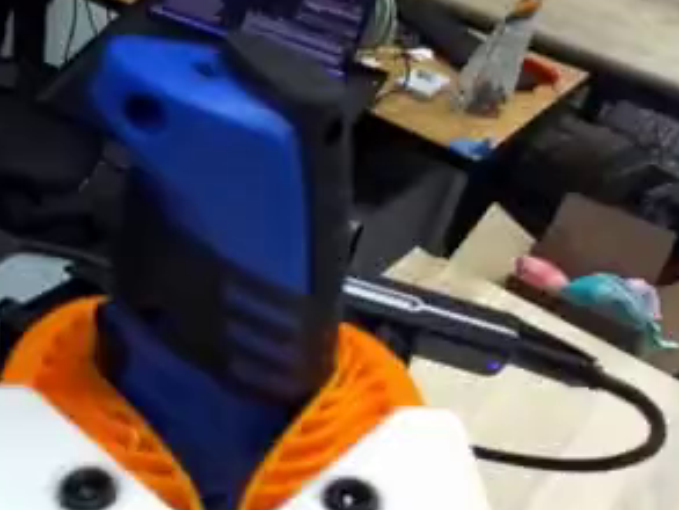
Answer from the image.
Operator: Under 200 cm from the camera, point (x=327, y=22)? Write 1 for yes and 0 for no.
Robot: 1
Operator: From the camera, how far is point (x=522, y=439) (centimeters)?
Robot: 70.9
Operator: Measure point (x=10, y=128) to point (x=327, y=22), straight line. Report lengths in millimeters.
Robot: 825
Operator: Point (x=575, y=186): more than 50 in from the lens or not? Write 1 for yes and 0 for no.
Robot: 1
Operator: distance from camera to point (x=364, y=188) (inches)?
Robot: 61.9
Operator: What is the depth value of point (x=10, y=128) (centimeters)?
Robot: 162.8
